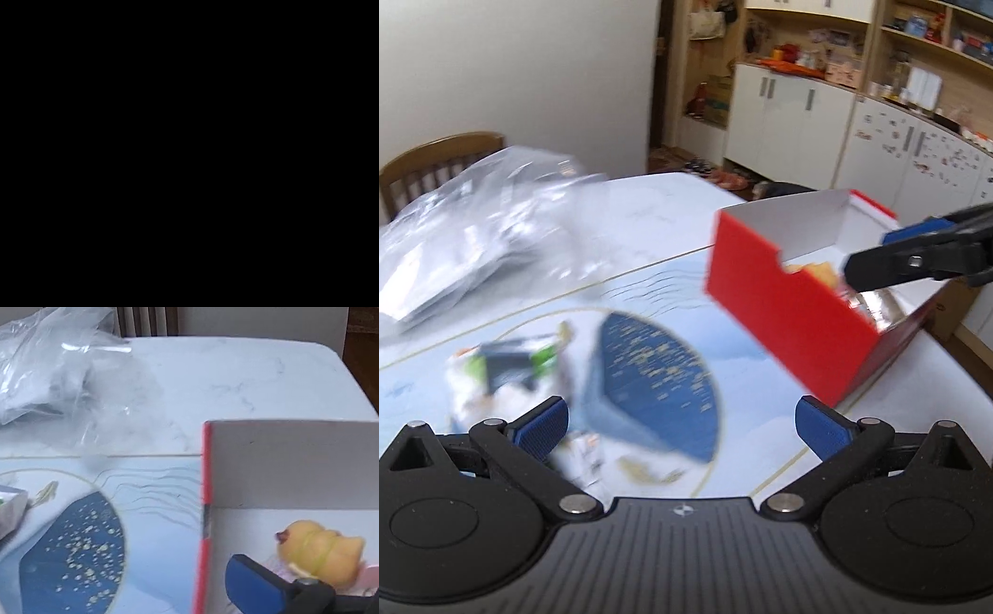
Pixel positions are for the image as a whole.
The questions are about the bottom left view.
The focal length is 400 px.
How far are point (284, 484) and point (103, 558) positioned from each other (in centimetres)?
18.1

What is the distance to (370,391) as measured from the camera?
6.093 ft

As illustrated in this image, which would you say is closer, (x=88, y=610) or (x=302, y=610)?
(x=302, y=610)

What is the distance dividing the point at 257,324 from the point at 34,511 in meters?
1.12

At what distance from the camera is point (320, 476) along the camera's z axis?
0.36 m

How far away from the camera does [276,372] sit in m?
0.57

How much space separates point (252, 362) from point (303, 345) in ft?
0.38

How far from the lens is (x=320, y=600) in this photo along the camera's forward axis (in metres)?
0.09

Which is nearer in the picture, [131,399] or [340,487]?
[340,487]

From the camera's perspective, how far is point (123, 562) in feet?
1.15

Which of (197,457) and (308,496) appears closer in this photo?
(308,496)

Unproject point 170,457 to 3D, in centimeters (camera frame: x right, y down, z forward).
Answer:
(-2.2, -0.3, 44.9)

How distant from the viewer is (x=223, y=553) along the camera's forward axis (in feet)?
1.16

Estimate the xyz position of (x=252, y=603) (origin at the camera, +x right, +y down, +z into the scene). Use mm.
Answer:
(21, 44, 116)

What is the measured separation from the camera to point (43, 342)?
39.1cm

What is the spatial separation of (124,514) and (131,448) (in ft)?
0.33

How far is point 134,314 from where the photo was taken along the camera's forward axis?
124.6cm

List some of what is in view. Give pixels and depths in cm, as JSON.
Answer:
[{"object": "blue mat", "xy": [73, 571], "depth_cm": 34.3}, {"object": "worktop", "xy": [222, 380], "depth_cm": 56.0}, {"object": "yellow plush toy", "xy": [323, 552], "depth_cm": 29.9}]
